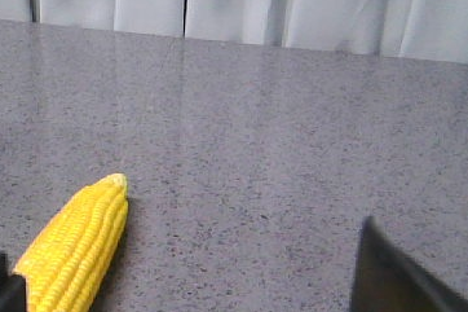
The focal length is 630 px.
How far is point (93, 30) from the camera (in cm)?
81.4
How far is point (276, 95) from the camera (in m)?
0.67
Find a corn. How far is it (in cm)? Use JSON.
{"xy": [63, 266], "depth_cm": 36.3}
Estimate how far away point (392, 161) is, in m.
0.57
